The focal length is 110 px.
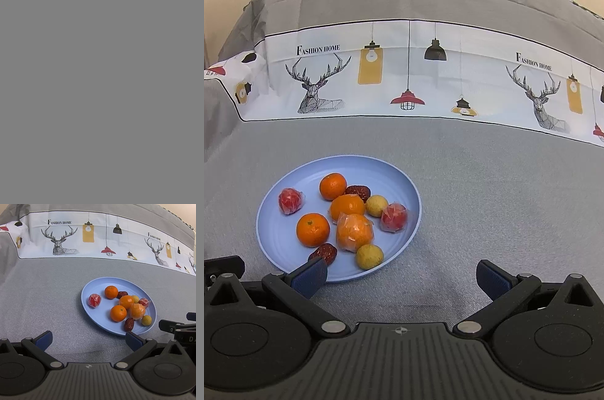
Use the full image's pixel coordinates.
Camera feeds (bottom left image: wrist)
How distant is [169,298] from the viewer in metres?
0.376

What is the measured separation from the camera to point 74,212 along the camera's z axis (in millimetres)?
451

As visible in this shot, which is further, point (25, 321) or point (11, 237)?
point (11, 237)

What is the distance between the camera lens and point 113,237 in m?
0.552

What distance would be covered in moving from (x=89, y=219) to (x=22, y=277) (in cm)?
46.2

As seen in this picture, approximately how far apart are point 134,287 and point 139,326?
0.134 metres

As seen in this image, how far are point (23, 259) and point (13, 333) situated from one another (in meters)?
0.354

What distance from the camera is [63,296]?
282 mm

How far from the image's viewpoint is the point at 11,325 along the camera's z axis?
0.188m

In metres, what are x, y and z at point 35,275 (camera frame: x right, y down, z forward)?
(-0.209, -0.091, 0.327)

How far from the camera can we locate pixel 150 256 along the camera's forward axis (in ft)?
2.059

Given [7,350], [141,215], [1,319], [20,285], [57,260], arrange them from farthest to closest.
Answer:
[141,215] → [57,260] → [20,285] → [1,319] → [7,350]

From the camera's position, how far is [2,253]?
0.248 meters

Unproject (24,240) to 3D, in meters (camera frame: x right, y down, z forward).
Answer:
(-0.359, -0.310, 0.404)

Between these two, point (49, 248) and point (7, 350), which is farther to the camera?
point (49, 248)

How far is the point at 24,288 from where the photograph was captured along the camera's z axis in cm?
27.6

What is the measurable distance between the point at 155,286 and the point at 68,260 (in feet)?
1.221

